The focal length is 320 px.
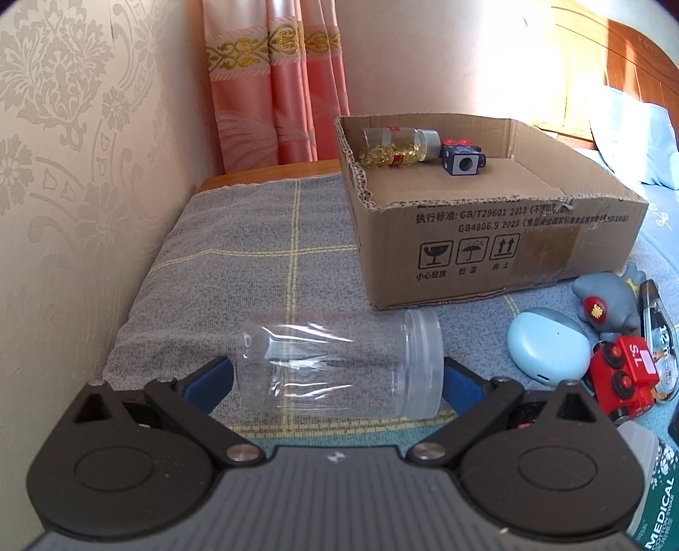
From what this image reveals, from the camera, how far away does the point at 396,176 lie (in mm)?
328

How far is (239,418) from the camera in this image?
0.156 metres

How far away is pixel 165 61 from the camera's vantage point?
0.283 metres

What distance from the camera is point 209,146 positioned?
45.7 cm

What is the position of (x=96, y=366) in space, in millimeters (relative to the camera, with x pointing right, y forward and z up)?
(-182, 184, -62)

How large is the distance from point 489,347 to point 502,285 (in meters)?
0.051

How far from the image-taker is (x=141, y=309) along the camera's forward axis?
0.696 feet

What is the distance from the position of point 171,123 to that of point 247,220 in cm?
19.4

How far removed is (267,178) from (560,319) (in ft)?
1.163

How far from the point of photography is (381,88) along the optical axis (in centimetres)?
89.5

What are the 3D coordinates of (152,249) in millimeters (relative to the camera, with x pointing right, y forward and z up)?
(-192, 291, 37)

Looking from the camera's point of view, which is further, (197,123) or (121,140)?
(197,123)

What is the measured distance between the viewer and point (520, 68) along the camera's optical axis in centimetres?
78.2

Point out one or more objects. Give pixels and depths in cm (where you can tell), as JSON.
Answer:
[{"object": "dark cube toy", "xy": [461, 161], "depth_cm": 32.2}, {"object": "clear empty plastic jar", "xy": [340, 360]}, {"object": "cardboard box", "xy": [488, 254], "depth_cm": 18.1}]

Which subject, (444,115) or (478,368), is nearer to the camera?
(478,368)

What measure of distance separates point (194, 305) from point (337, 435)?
0.436ft

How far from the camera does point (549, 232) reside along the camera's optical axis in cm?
17.2

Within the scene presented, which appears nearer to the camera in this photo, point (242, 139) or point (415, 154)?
point (415, 154)
